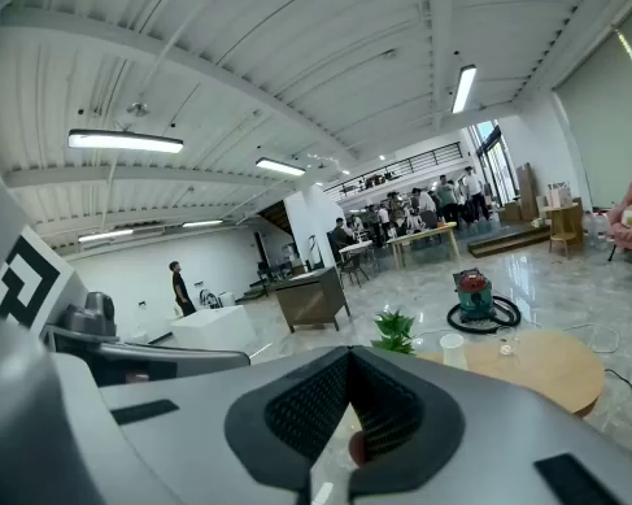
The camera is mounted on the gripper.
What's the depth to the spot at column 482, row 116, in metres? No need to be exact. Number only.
2.5
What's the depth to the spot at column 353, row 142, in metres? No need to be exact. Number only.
3.5
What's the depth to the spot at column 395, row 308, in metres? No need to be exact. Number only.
2.3
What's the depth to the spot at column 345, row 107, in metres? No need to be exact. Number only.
2.3
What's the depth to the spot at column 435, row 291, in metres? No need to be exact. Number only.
2.3
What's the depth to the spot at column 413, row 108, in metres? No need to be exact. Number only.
2.5
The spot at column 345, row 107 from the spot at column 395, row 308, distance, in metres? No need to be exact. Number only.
2.8
